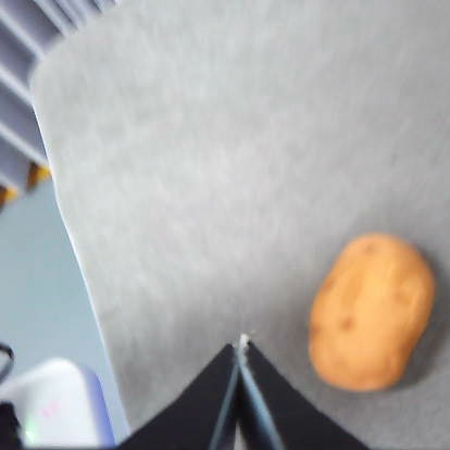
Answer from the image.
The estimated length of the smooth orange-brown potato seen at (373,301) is 8.7 centimeters.
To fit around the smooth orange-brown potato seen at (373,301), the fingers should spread 5.8 centimeters.
